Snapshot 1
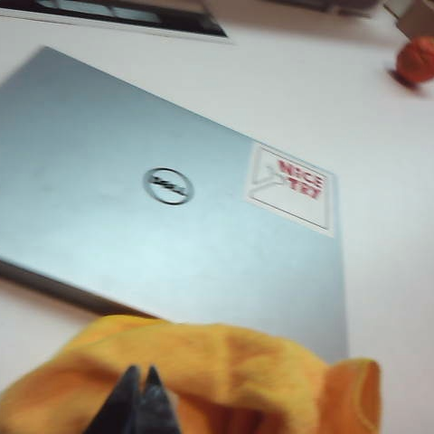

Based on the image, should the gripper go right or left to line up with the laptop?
left
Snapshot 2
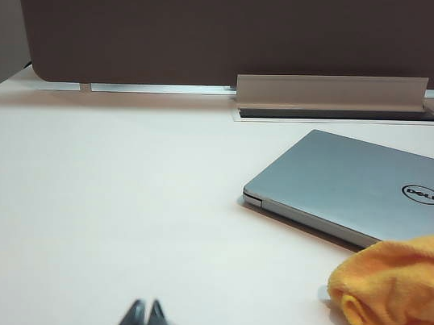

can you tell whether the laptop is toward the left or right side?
right
